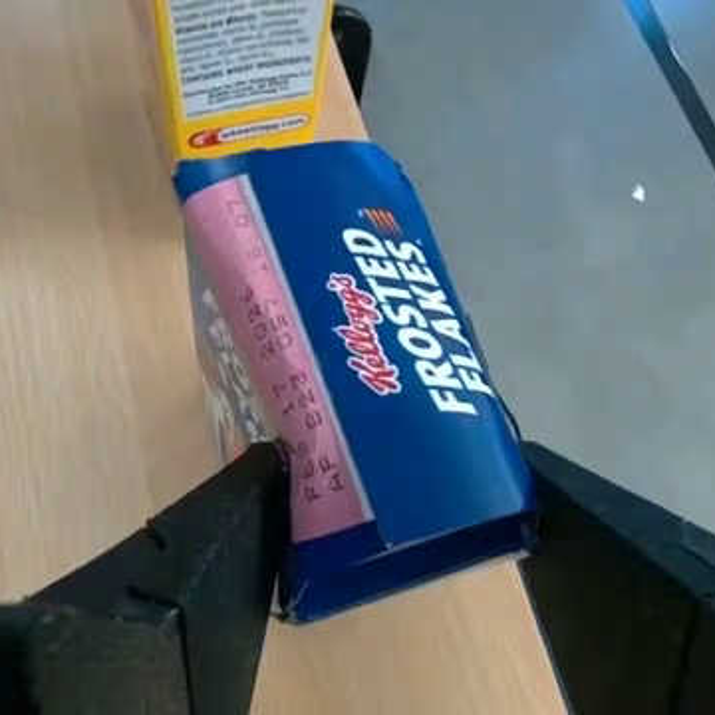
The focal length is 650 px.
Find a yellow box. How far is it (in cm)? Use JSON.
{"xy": [235, 50], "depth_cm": 15.5}
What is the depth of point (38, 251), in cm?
21.9
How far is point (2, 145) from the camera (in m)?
0.23
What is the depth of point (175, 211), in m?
0.23
